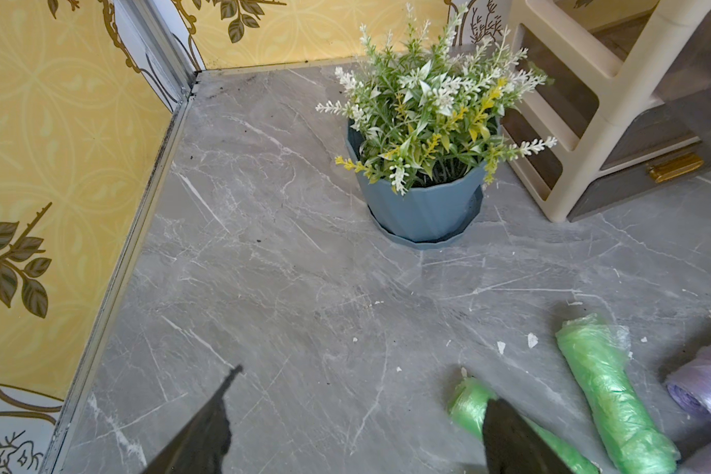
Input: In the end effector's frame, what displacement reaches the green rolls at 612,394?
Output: 20.5 cm right / 14.7 cm down / 12.2 cm forward
